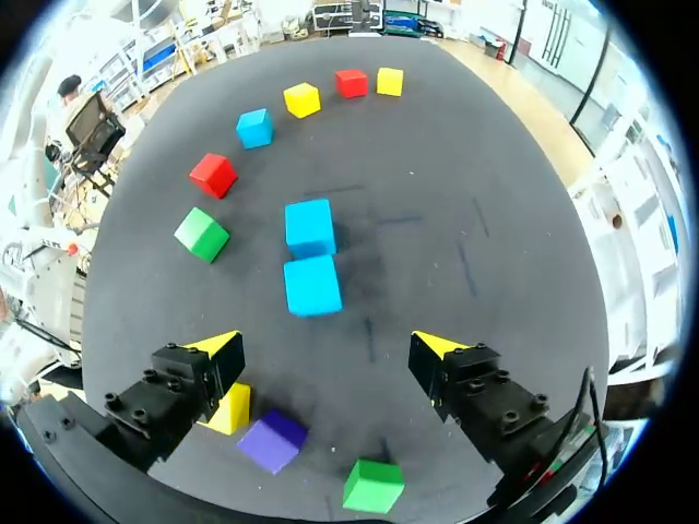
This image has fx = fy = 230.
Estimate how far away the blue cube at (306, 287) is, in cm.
13.0
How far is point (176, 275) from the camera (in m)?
0.174
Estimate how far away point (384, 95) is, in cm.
24.5
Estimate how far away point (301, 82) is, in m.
0.276
